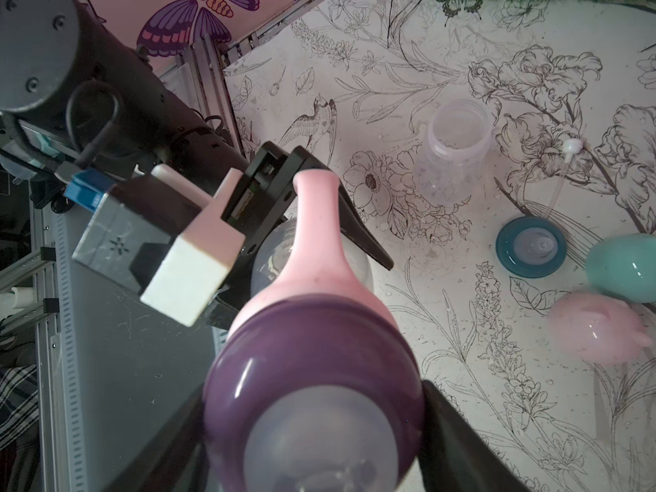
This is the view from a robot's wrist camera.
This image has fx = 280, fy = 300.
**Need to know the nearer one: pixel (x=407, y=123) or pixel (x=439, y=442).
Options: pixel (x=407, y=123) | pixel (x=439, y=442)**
pixel (x=439, y=442)

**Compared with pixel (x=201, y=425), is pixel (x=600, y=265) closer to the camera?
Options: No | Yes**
No

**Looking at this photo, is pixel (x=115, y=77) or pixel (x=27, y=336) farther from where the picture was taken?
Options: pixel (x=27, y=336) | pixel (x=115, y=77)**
pixel (x=27, y=336)

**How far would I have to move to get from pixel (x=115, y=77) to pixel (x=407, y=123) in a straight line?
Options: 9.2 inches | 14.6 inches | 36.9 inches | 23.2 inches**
14.6 inches

